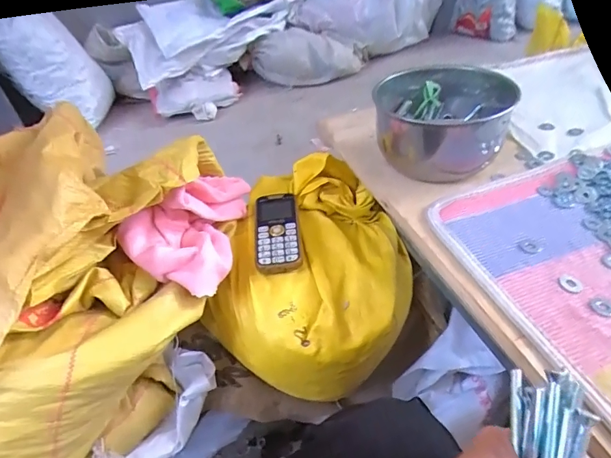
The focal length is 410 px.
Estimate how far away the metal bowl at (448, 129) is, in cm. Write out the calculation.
Opposite edges: (372, 97), (521, 97)
Actual size ≈ 19.8 cm
Size in pixels = 521 - 372 = 149 px
Depth = focal length × actual size / size in pixels = 410 × 19.8 / 149 = 54.5 cm
